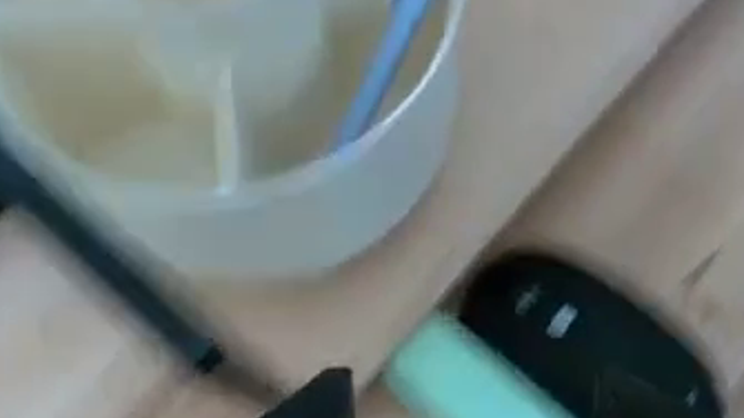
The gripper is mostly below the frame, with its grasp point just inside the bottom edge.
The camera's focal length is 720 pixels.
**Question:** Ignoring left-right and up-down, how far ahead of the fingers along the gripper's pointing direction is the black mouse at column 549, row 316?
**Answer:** I'd say 7.4 inches.

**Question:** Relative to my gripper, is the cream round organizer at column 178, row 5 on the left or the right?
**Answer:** Left for the cream round organizer at column 178, row 5.

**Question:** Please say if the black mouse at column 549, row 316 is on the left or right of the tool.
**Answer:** Confirmed: right.

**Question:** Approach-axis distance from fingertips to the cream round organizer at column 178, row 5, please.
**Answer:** About 4.8 inches along the axis.

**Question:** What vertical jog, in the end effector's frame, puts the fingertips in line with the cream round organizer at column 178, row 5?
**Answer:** Moving 2.4 inches up aligns it.

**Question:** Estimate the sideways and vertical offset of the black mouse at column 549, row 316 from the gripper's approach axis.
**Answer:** Go 1.9 inches right and 2.5 inches down.

